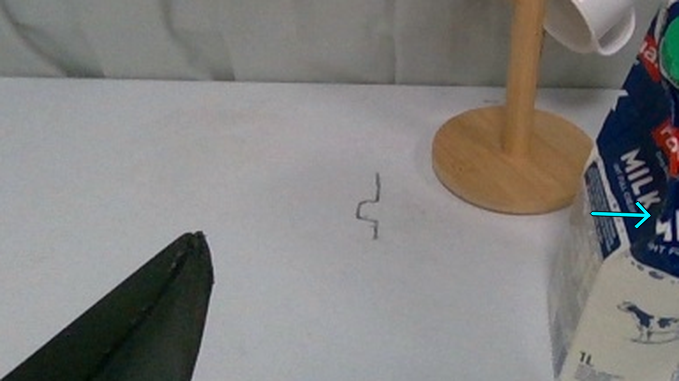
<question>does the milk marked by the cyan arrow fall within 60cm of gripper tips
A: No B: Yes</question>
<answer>B</answer>
